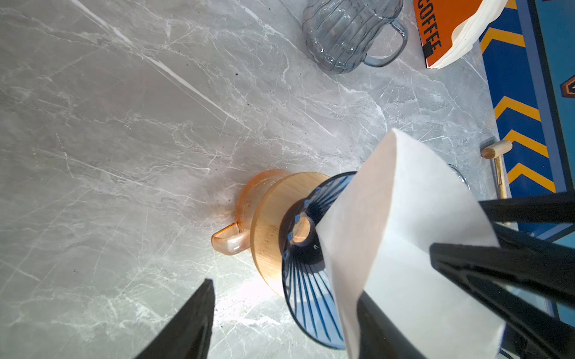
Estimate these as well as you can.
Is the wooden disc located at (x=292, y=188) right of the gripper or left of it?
right
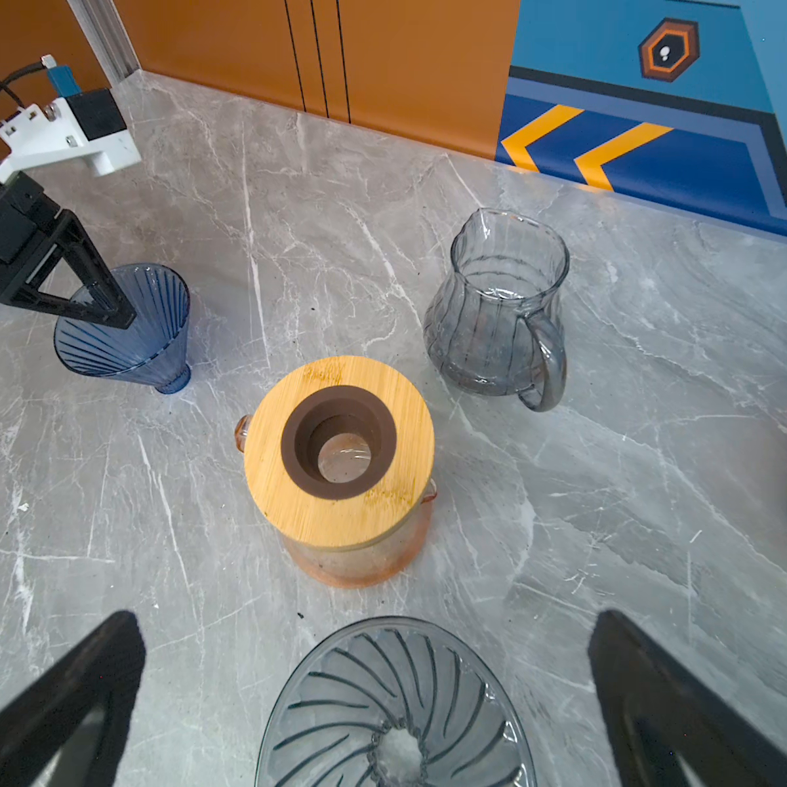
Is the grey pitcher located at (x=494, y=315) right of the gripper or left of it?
right
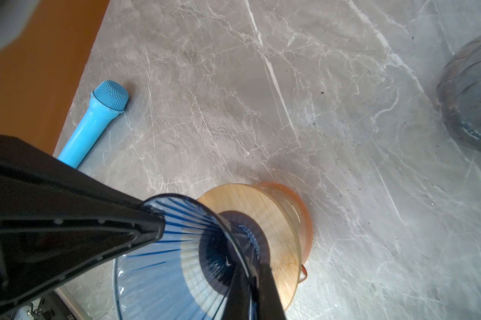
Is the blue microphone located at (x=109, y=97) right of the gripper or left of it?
left
